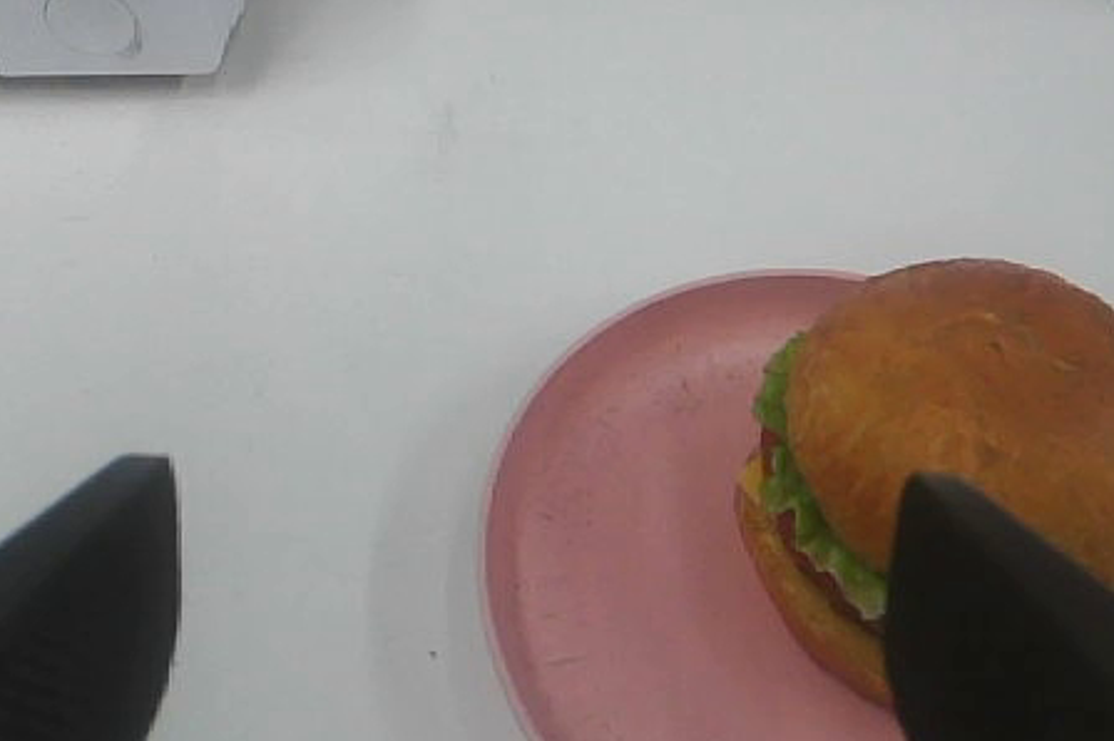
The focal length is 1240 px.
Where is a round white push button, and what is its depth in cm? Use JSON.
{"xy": [90, 18], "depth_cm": 50.3}
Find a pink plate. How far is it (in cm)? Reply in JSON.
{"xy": [682, 719], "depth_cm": 34.9}
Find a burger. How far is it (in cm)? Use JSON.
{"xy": [990, 374], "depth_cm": 29.9}
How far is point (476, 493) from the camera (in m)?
0.40
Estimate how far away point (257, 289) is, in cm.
46.1
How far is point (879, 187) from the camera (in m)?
0.49
